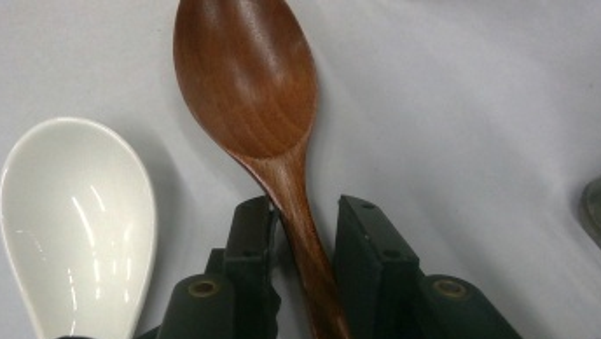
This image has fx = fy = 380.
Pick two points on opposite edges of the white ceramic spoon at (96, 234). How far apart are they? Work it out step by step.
Real span ≈ 4.0 cm
Opposite edges: (1, 224), (154, 241)
Span in pixels = √((154 − 1)² + (241 − 224)²) = 154 px
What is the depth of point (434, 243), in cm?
11.0
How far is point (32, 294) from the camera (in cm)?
10.7
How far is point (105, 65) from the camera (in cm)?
13.0
